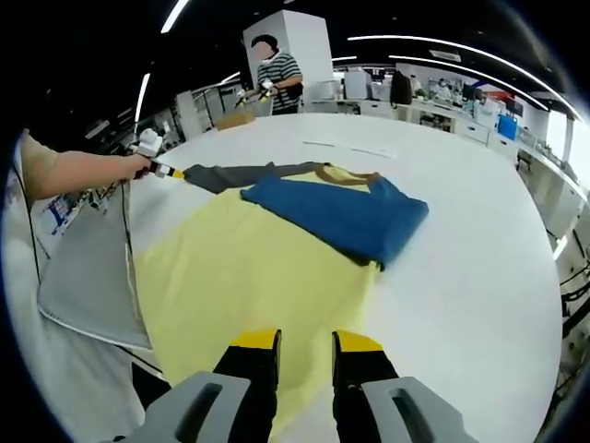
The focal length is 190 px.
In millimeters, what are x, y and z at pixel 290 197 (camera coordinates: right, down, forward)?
(-17, -65, 313)

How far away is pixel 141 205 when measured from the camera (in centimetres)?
46.5

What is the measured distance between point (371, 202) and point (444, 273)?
5.78 inches

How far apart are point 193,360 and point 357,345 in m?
0.162

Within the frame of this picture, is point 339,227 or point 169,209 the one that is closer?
point 339,227

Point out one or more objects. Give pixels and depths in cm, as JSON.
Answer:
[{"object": "shirt", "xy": [249, 278], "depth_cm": 21.1}]

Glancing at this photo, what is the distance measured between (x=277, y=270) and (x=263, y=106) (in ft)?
5.431

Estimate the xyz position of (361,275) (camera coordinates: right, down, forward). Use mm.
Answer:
(61, 39, 189)

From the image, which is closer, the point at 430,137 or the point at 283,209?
the point at 283,209

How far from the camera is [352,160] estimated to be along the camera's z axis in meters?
0.414

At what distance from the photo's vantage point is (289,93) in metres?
1.347

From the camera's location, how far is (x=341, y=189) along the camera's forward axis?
31.0 cm

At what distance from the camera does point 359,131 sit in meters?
0.611

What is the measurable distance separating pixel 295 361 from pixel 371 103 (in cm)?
250.1

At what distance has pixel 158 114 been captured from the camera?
3.426 m

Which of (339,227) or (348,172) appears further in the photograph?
(348,172)

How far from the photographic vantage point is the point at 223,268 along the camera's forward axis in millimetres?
228

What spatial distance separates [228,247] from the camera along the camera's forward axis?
25.3 centimetres
